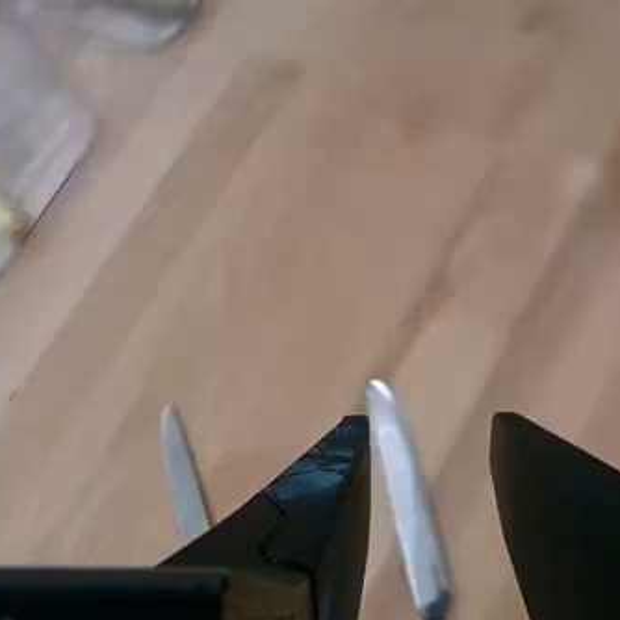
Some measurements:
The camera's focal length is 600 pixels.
Q1. How far are the fingers' ends from the thin silvery blade located at (392, 444)? Report lengths in cm.
A1. 16.6

